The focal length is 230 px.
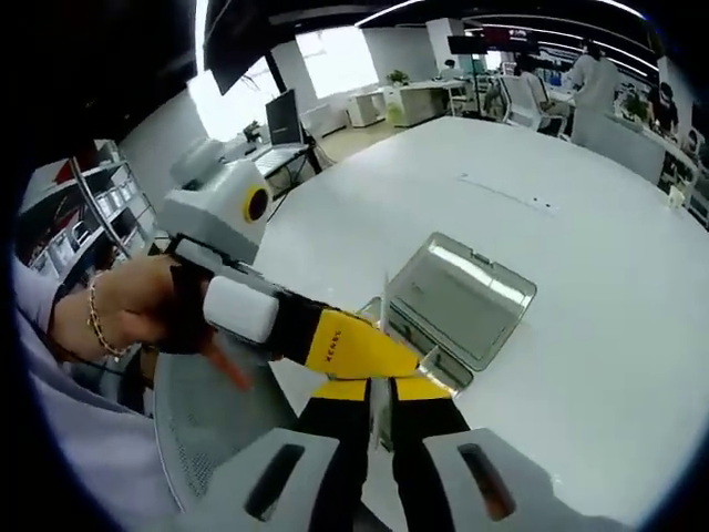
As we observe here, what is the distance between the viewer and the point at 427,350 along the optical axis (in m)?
0.278

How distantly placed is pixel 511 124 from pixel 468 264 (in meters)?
2.164

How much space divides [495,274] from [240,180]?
270 millimetres

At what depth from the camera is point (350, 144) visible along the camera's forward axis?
3.346 metres

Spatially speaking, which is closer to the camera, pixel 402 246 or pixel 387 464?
pixel 387 464

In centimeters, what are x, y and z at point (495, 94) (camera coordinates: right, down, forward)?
(228.4, -324.5, 295.3)

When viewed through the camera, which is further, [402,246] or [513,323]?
[402,246]

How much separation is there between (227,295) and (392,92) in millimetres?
4189

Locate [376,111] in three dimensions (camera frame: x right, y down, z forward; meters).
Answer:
(0.071, -3.184, 3.912)

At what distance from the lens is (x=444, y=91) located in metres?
3.147

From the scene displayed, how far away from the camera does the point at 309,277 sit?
1.427 feet

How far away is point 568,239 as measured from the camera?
322mm

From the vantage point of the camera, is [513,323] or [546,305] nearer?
[513,323]

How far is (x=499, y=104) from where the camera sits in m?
3.047

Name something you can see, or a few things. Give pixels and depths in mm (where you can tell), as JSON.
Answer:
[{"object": "thin clear divider", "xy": [384, 323]}, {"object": "table", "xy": [577, 333]}, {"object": "grey mesh chair", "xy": [211, 428]}, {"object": "bracelet", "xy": [94, 320]}, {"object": "box", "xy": [427, 338], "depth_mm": 251}]

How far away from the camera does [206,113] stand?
257.2cm

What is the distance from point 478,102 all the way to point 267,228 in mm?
4105

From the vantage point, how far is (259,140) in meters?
2.242
